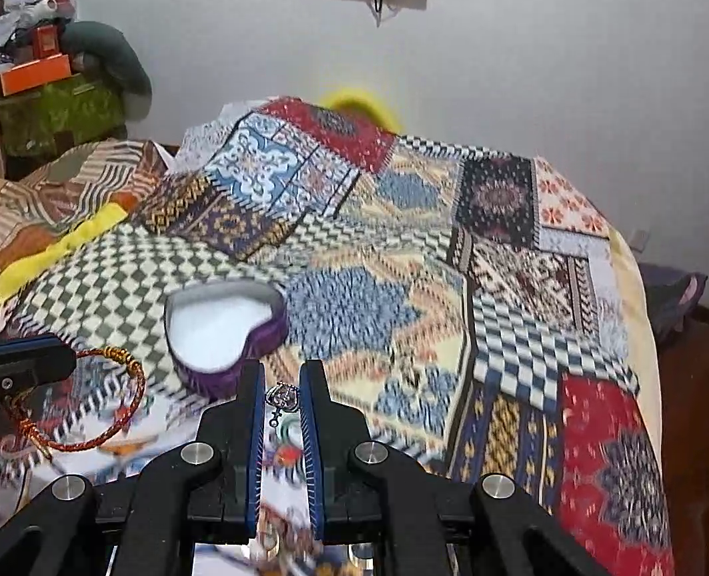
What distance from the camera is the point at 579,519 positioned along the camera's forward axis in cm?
21.9

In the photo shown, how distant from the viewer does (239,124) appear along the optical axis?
62.0 centimetres

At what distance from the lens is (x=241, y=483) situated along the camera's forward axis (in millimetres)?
75

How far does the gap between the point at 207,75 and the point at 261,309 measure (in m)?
1.445

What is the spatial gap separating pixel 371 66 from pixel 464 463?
52.85 inches

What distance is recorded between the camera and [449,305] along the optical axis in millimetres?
359

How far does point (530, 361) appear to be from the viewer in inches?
12.73

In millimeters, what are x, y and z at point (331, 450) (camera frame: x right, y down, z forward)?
(-4, 34, 82)

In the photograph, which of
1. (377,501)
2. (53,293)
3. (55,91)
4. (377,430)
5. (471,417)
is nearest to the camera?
(377,501)

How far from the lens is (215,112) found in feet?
4.868

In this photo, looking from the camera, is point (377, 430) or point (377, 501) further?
point (377, 430)

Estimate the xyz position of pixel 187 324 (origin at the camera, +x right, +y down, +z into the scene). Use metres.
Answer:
(-0.133, 0.030, 0.309)

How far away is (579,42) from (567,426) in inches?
51.78

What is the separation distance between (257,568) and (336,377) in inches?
5.88

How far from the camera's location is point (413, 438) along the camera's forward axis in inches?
9.91

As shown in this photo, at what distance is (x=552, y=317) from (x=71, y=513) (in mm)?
518

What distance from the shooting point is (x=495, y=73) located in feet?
3.899

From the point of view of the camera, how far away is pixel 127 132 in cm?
160.8

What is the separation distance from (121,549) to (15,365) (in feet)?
0.386

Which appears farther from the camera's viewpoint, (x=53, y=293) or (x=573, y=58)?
(x=573, y=58)

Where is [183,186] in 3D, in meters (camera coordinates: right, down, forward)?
(-0.243, -0.147, 0.543)

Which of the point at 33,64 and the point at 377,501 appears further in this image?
the point at 33,64

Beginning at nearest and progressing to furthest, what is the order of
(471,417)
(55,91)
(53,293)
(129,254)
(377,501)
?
(377,501)
(471,417)
(53,293)
(129,254)
(55,91)
